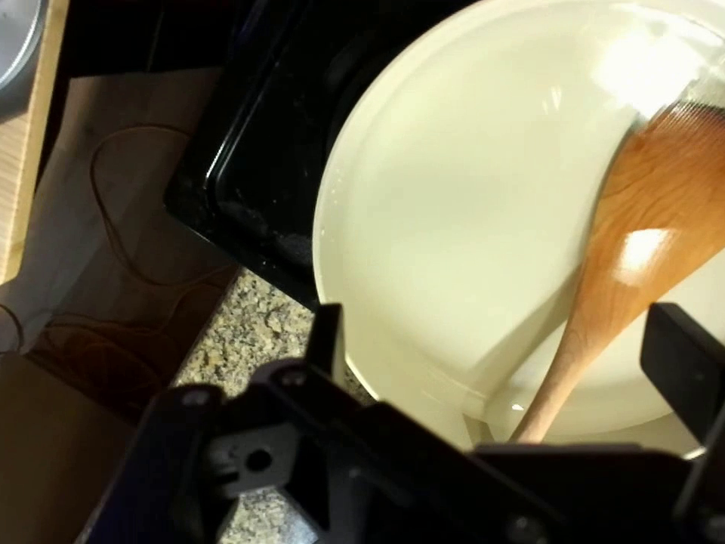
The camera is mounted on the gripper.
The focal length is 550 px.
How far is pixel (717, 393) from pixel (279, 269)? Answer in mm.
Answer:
313 mm
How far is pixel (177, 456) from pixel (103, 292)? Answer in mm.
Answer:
1675 mm
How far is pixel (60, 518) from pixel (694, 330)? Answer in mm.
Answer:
1572 mm
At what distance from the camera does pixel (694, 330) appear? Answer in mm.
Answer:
133 mm
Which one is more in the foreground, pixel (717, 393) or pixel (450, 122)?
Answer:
Pixel (717, 393)
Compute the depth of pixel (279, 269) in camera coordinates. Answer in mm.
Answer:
401 mm
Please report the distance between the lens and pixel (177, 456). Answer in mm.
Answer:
94 mm
